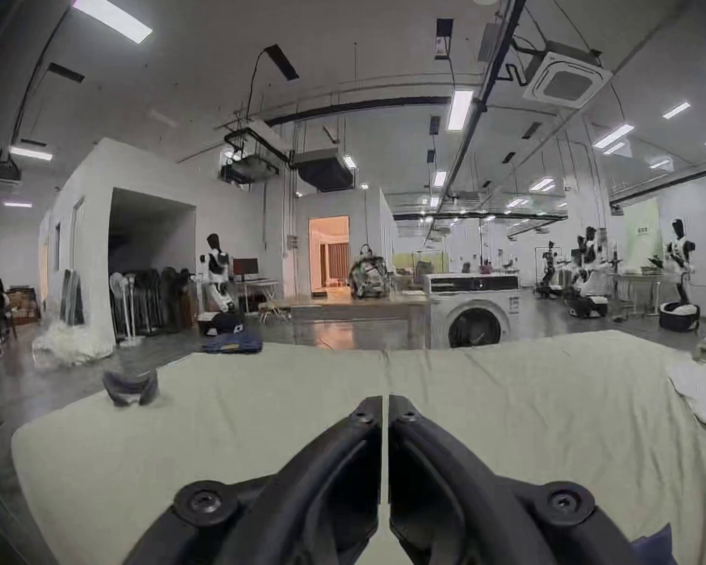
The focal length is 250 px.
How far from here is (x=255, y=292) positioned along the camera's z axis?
5482 millimetres

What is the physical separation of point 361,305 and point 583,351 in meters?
1.079

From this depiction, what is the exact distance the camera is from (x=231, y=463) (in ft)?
1.149

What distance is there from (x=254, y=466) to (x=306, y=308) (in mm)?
1139

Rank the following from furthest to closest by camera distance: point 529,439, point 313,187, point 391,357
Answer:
point 313,187, point 391,357, point 529,439

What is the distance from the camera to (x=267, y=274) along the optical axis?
244.07 inches

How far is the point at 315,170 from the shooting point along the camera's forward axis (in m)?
5.417

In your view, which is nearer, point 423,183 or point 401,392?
point 401,392

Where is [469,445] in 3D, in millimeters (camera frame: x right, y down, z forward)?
(211, 308, 378)

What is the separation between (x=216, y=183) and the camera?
4.977 metres

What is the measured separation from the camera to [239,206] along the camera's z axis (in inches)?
227.08

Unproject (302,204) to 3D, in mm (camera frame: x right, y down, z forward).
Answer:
(-1433, -2184, 6842)

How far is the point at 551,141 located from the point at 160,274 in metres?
10.152

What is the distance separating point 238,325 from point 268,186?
4.125 m

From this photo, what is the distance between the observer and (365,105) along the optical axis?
366.4cm

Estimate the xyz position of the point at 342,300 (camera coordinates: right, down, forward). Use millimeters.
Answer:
(-65, 106, 1516)

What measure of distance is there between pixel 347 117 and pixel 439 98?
3.359 m

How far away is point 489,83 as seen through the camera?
8.516 ft

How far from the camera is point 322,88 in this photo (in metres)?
4.335

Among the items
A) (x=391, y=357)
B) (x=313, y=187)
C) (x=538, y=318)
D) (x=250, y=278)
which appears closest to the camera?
(x=391, y=357)

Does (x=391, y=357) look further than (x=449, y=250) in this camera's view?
No

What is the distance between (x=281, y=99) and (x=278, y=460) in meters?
6.366
